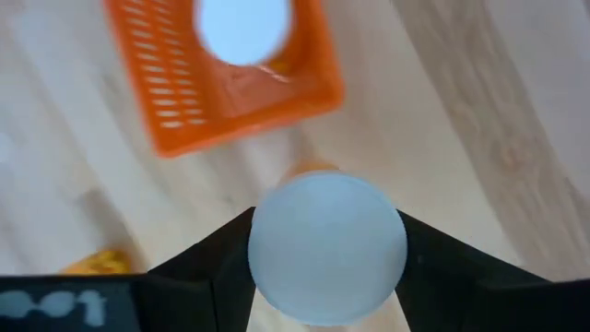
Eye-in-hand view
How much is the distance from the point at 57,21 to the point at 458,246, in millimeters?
~305 millimeters
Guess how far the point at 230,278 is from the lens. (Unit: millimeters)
The point at 230,278 sits about 71 millimeters away.
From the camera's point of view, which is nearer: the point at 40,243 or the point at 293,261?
the point at 293,261
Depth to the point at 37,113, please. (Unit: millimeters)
248 millimeters from the camera.
